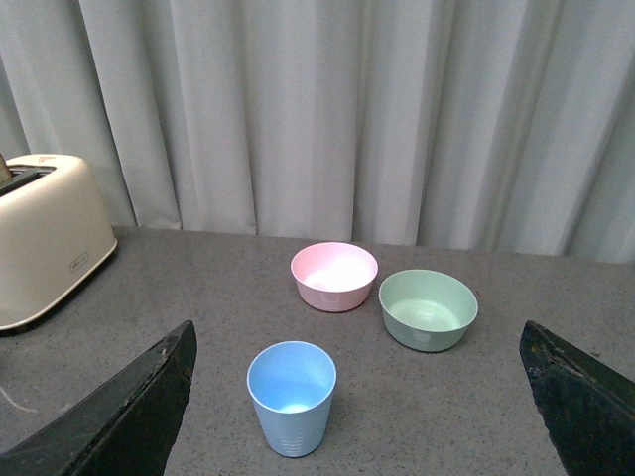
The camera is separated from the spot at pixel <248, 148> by 64.7 cm.
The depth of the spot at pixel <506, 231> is 70.7 cm.
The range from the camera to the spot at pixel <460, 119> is 60.5 cm.
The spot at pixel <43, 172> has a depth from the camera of 54.1 cm.
